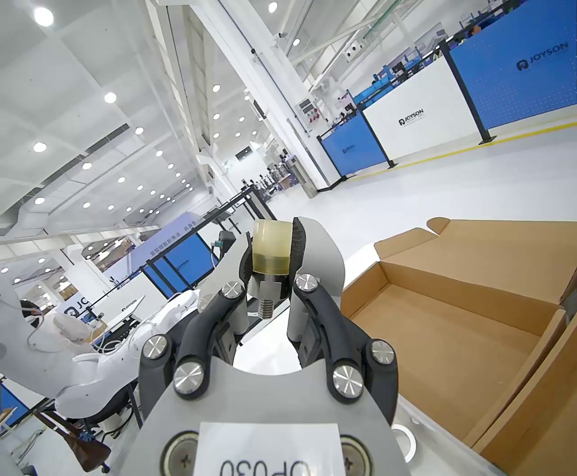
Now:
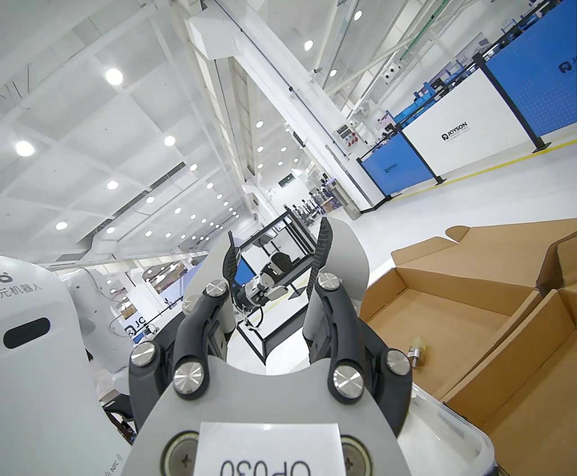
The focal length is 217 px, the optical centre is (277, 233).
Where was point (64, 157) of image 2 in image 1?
out of view
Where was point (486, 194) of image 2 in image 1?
[435, 181]
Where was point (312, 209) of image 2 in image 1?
[269, 185]
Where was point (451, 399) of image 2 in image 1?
[484, 449]
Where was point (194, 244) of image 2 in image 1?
[143, 217]
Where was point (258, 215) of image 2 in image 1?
[214, 188]
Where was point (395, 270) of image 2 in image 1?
[379, 264]
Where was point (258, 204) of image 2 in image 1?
[213, 177]
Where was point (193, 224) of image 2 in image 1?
[140, 196]
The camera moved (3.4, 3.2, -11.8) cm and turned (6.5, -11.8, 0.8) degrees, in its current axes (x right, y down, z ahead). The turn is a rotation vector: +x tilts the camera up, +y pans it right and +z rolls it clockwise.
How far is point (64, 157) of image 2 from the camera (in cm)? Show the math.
Same point in image 1: out of view, so can't triangulate
Estimated depth ≈ 285.1 cm
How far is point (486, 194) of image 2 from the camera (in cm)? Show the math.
Same point in image 1: (435, 181)
Lens distortion: too large to triangulate
Estimated depth ≈ 207.6 cm
